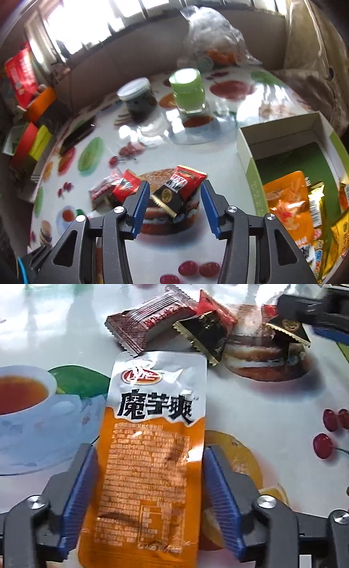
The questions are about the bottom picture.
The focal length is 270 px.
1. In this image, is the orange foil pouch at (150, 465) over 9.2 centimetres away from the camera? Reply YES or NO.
YES
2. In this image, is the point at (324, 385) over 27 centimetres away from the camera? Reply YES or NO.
NO
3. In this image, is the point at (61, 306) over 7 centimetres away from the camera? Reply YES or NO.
YES
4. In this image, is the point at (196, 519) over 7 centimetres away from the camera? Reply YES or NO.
YES
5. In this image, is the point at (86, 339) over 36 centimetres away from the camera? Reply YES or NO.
NO
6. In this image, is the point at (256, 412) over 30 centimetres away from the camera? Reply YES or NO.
NO
